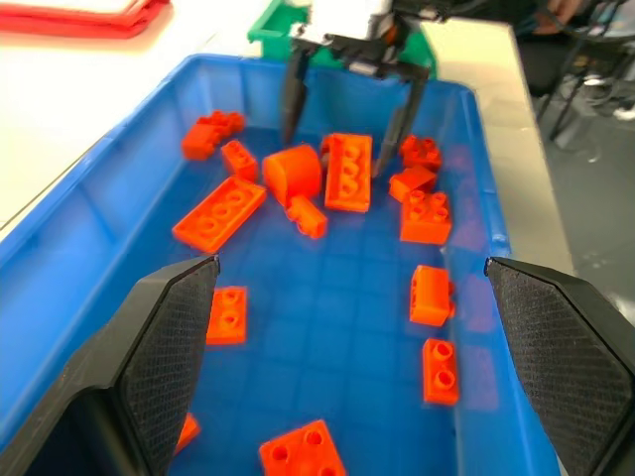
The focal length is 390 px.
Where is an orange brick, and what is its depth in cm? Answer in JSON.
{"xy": [440, 359], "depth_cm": 19.3}
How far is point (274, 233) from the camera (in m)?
0.255
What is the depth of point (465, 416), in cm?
17.6
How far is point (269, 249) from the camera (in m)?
0.246
